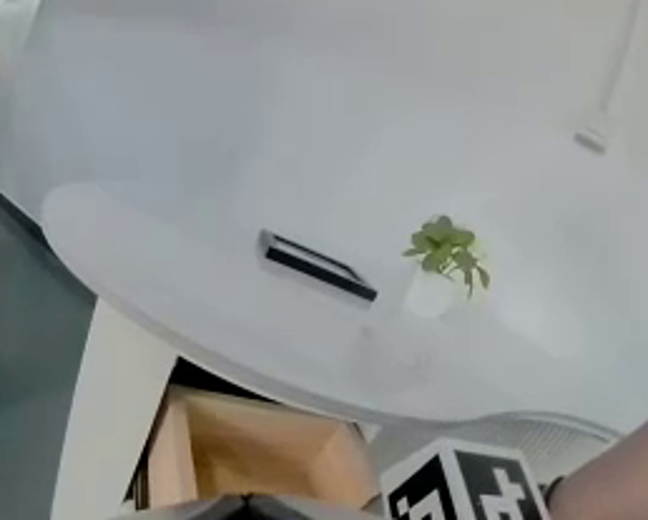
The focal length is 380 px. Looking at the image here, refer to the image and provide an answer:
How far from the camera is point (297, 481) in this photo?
38.8 centimetres

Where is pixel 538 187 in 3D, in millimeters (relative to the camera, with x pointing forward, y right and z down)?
(1017, 591, -207)

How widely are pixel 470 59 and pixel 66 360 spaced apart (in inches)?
63.99

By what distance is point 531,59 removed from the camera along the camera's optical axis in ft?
3.347

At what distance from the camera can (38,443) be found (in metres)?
0.750

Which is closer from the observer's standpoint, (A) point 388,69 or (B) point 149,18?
(A) point 388,69

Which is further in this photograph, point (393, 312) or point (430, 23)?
point (430, 23)

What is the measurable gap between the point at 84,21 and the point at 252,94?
1.332m

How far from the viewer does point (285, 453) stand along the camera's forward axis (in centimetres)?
38.3

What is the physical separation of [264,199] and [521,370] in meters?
0.995

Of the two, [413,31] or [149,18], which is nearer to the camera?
[413,31]

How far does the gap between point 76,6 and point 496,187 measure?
2.370 meters

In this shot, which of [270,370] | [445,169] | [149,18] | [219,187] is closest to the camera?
[270,370]

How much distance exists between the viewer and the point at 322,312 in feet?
1.110

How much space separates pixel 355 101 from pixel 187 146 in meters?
0.676

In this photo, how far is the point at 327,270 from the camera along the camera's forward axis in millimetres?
478

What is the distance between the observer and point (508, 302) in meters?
1.038

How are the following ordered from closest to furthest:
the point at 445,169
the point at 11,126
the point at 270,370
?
1. the point at 270,370
2. the point at 445,169
3. the point at 11,126

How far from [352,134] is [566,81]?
2.099 feet

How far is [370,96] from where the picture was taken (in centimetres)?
118.4

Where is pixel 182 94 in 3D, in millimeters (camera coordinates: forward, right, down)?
(1441, -554, -696)

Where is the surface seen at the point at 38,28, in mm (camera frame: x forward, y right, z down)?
(1884, -1755, -1601)

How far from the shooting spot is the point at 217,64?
54.48 inches
